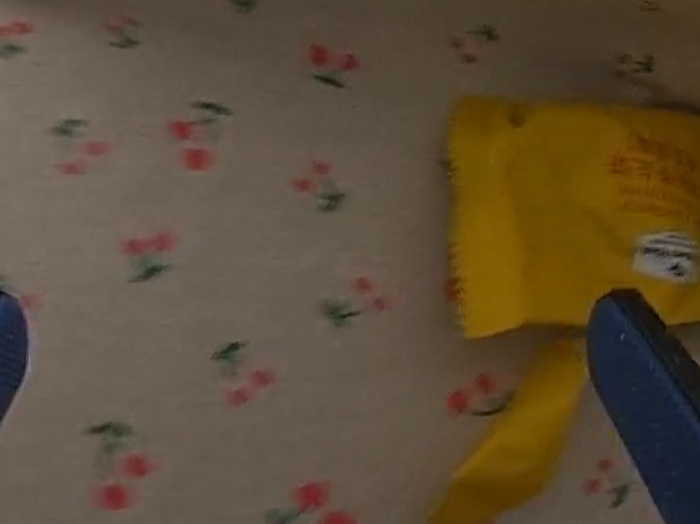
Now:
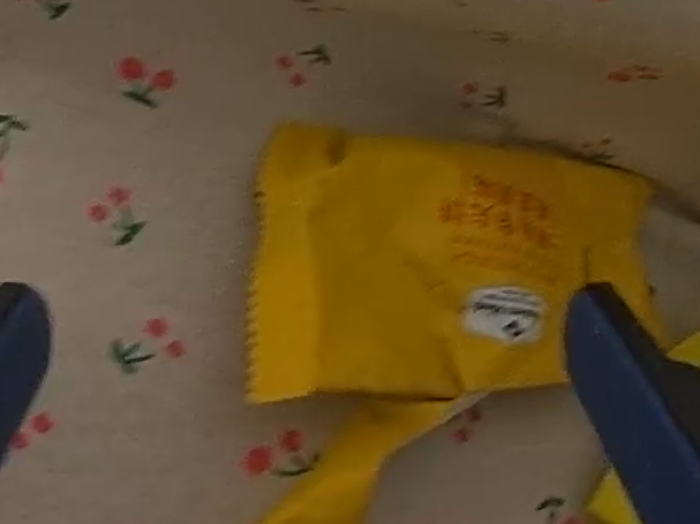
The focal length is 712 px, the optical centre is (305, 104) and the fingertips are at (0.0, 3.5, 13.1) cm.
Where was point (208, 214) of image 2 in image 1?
[400, 181]
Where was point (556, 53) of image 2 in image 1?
[697, 20]
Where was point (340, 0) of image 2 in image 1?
out of view
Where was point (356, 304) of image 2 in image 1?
[547, 249]
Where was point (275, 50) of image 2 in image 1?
[447, 32]
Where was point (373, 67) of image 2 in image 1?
[535, 43]
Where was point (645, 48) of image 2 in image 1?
out of view
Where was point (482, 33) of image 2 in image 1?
[636, 4]
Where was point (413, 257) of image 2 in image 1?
[588, 208]
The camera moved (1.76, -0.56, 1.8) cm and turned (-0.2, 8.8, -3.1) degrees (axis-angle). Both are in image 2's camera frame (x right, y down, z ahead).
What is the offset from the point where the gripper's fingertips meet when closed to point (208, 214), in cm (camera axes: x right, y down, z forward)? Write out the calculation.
In image 1: (400, 181)
Lens distortion: small
Without the rotation = (400, 181) rotated by (0.2, -8.8, 3.1) degrees = (286, 180)
Disparity in x = 286 - 208 = 78 px
Pixels from centre = 286 - 305 = -19 px
Depth = (focal length * move right - pixels from centre * move ahead) / disparity = (712 * 1.76 - (-19) * 1.8) / 78 = (1253.12 - (-34.2)) / 78 = 1287.32 / 78 = 16.5 cm
Right of the camera = (x - centre x) * depth / focal length = (208 - 305) * 16.5 / 712 = -2.2 cm
Down from the camera = (y - centre y) * depth / focal length = (214 - 104) * 16.5 / 712 = 2.5 cm
From the fingertips = (right, down, depth) - fingertips = (-2.2, 2.5, 16.5) - (0.0, 3.5, 13.1) = (-2.2, -1.0, 3.4) cm
Between the fingers? no
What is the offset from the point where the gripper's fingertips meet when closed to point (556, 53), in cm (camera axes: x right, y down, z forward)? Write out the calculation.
In image 1: (697, 20)
Lens distortion: too large to triangulate
Depth by eye ~ 15.1 cm
Right of the camera ~ 5.6 cm
Down from the camera ~ -1.1 cm
From the fingertips = (right, down, depth) - fingertips = (5.6, -1.1, 15.1) - (0.0, 3.5, 13.1) = (5.6, -4.6, 2.0) cm
Between the fingers? no
